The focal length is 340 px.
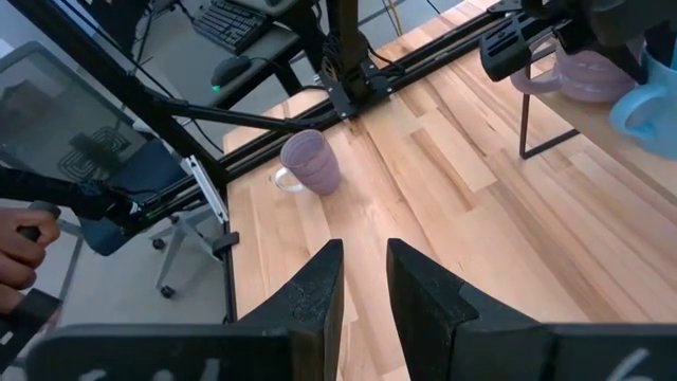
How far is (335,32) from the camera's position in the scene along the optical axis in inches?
22.75

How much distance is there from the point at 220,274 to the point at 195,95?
1031 millimetres

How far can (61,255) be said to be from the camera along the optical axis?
8.074 ft

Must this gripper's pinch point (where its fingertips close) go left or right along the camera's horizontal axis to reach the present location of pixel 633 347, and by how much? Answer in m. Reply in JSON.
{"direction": "right", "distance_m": 0.020}

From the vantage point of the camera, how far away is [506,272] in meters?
0.441

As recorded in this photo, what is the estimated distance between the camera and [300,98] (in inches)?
34.02

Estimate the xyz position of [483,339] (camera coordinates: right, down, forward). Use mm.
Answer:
(22, 22, 52)

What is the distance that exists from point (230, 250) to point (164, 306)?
1392 millimetres

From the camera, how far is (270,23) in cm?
101.8

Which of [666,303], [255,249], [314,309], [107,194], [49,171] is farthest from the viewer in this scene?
[49,171]

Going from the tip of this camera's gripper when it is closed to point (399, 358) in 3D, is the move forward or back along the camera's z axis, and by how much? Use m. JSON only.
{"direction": "forward", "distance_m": 0.325}

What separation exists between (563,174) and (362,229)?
30.5 centimetres

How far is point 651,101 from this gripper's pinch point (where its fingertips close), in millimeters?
304

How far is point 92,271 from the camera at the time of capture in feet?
7.249

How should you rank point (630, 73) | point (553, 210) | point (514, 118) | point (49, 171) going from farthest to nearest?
point (49, 171) → point (514, 118) → point (553, 210) → point (630, 73)

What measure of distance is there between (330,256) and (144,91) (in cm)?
64.8

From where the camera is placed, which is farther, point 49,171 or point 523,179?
point 49,171

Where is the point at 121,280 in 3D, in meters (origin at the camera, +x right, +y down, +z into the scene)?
(-1.283, 0.525, 2.034)

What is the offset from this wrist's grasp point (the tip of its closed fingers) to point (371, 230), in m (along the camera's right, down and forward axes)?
(0.048, 0.042, 0.451)

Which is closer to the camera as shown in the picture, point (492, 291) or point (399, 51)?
point (492, 291)

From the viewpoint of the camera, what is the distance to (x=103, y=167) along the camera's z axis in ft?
5.439

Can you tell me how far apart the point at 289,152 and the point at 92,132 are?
1482mm

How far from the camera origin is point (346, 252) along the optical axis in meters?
0.556

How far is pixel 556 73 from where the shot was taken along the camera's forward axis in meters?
0.369

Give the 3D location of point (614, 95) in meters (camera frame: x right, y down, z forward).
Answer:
(0.278, -0.097, 0.339)

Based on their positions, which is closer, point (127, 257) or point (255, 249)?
point (255, 249)

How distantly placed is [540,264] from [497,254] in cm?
5.0
